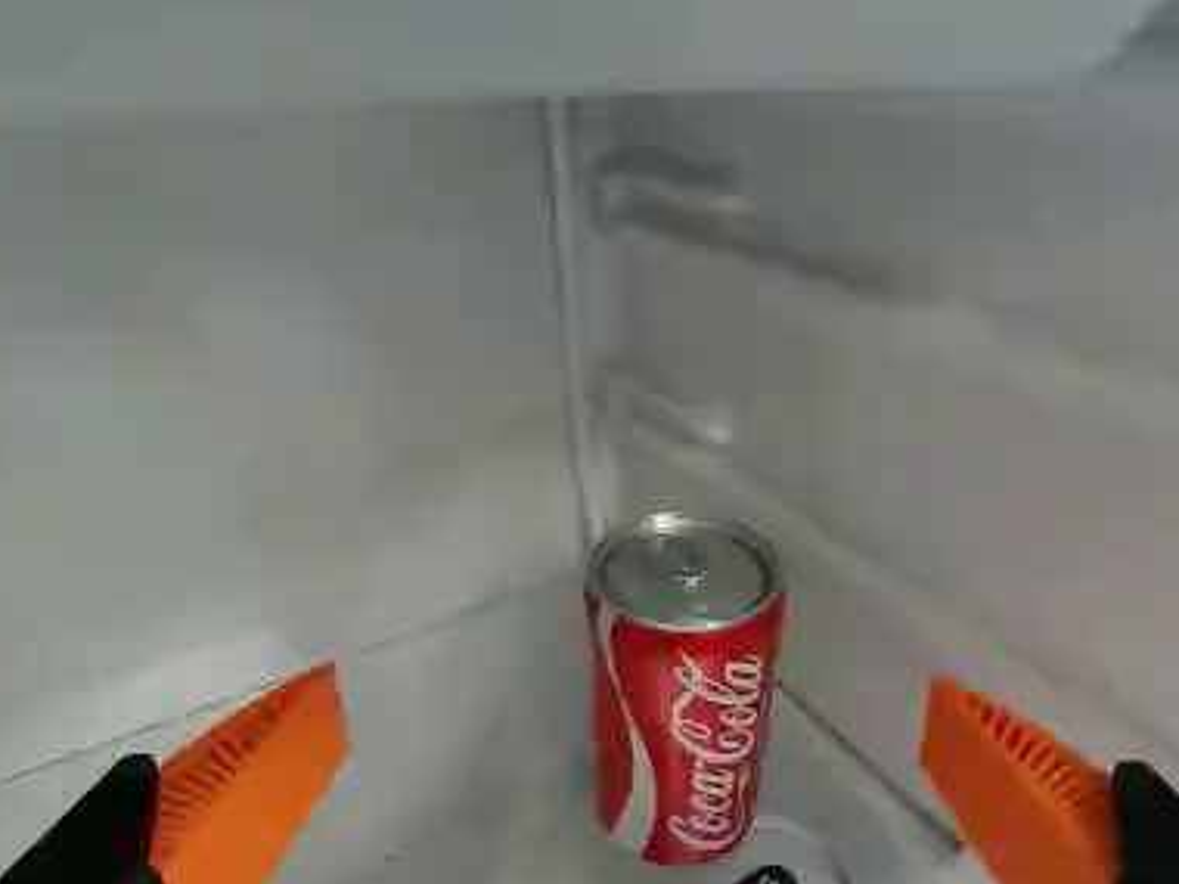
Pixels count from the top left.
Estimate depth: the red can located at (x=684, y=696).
Approx. 0.197m

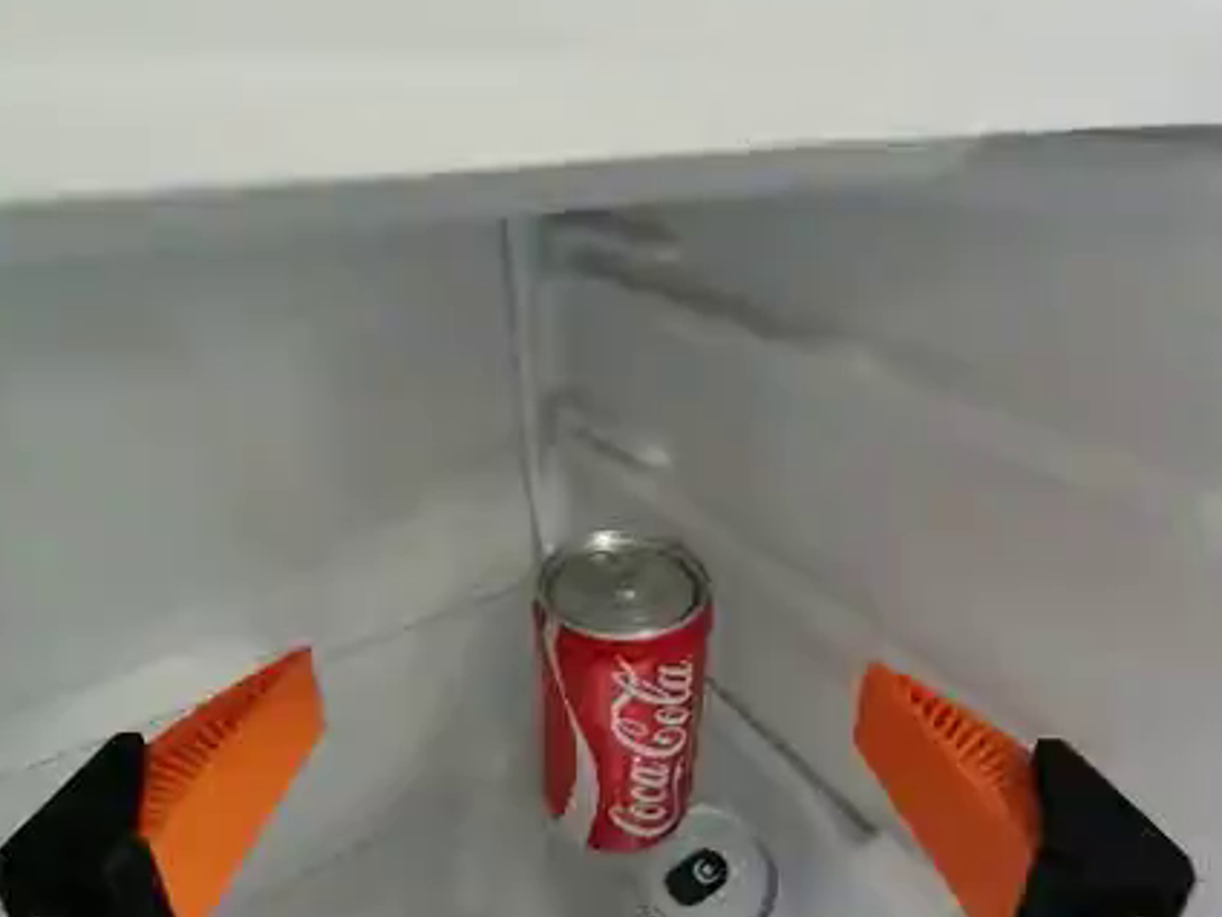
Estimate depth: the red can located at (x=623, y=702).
Approx. 0.206m

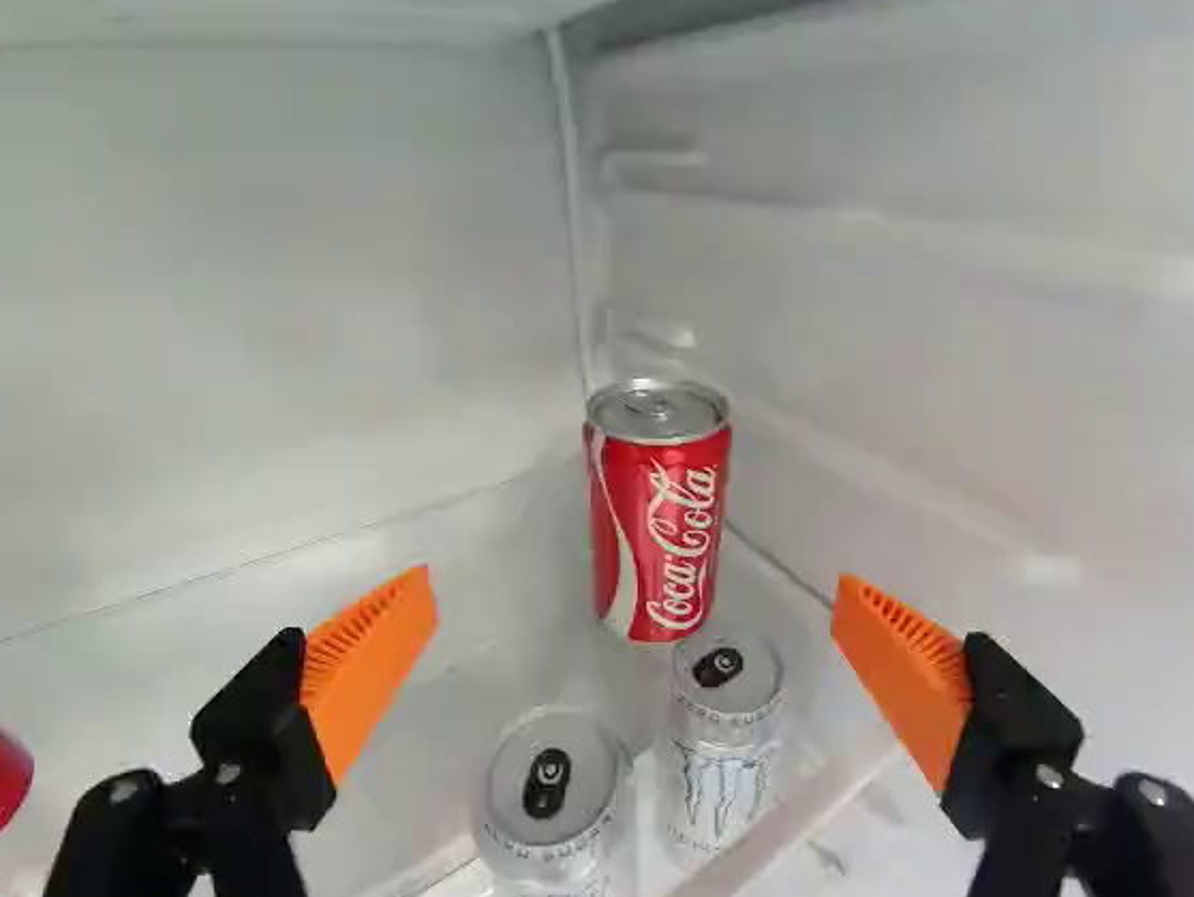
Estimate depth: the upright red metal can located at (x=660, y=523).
Approx. 0.188m

